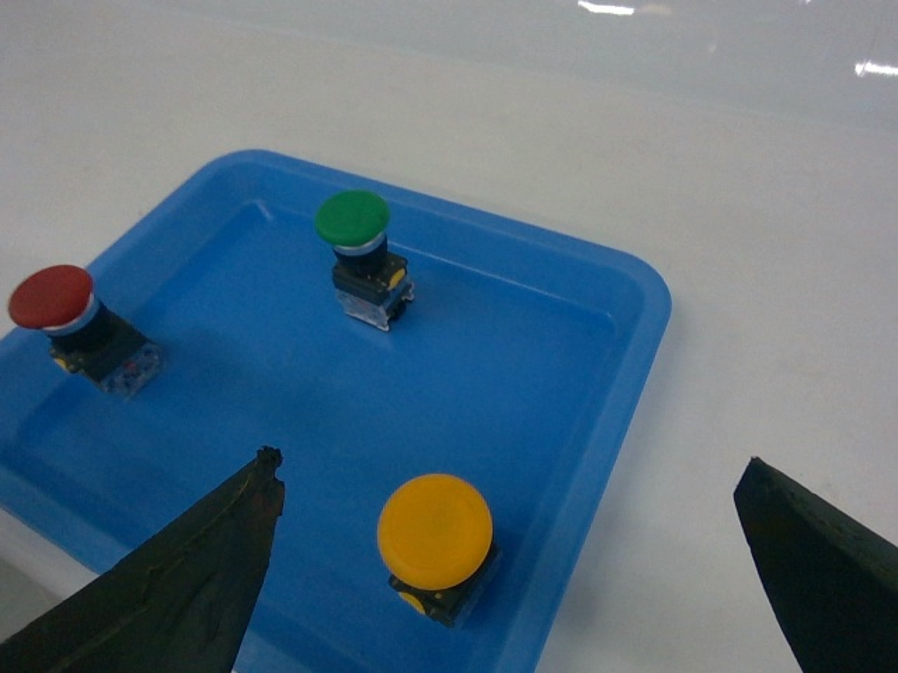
> Which border of the frame, right or left, lies nearest the red button at (x=51, y=297)?
Options: left | right
left
> For a grab at the centre of this view, which way should the robot correct to get the red button at (x=51, y=297), right or left?
Options: left | right
left
> With one ping from a sonar on the camera, would it pick up the echo off the green button at (x=351, y=218) before the one off the yellow button at (x=435, y=529)?
Options: no | yes
no
> If I slice the image with a vertical cut through the gripper, which piece, left or right, would not contain the green button at (x=351, y=218)?
Options: right | left
right
